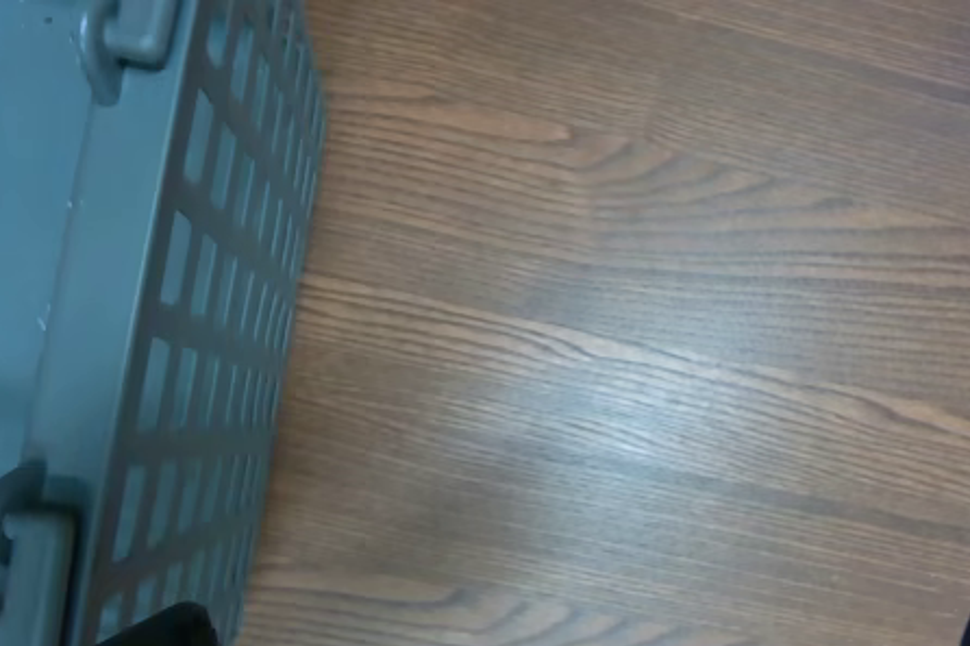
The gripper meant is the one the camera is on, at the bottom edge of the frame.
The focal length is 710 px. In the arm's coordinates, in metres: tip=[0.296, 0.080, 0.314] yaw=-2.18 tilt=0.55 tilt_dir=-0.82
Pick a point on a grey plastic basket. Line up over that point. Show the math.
Grey plastic basket: at (98, 148)
Where the gripper would land: (505, 493)
Gap right in the picture ≈ -0.108 m
Gap up in the picture ≈ 0.098 m
Picture right, in the arm's axes = (cos(yaw), sin(yaw)) = (cos(-2.18), sin(-2.18)) = (-0.572, -0.820)
Picture up, in the arm's axes = (-sin(yaw), cos(yaw)) = (0.820, -0.572)
Move = gap right × picture right + gap up × picture up = -0.108 × (-0.572, -0.820) + 0.098 × (0.820, -0.572) = (0.142, 0.033) m
Target = tip + move = (0.296, 0.080) + (0.142, 0.033) = (0.438, 0.113) m
Length of the move = √(0.142² + 0.033²) = 0.146 m
Already lined up (within 0.02 m)? 0.146 ≥ 0.02, so no
